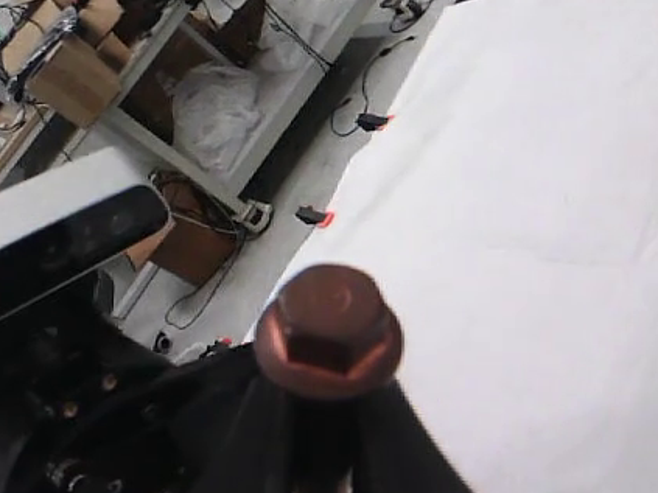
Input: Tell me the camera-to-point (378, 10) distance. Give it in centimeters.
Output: I'd say 301.8 centimetres.
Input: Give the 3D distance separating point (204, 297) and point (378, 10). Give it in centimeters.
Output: ~133.6 centimetres
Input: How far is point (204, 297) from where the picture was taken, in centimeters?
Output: It's roughly 268.9 centimetres from the lens.
